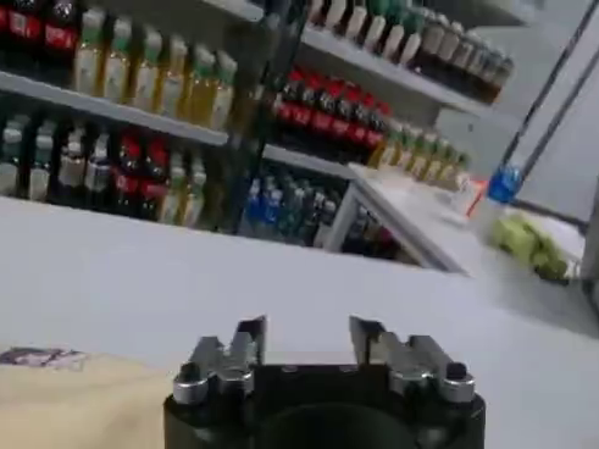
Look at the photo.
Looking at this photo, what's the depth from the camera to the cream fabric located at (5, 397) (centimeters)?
23.1
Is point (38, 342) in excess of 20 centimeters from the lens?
Yep
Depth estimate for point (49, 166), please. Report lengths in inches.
42.6
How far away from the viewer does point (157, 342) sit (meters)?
0.314
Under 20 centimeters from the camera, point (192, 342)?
Nope
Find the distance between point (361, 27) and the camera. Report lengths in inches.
49.4
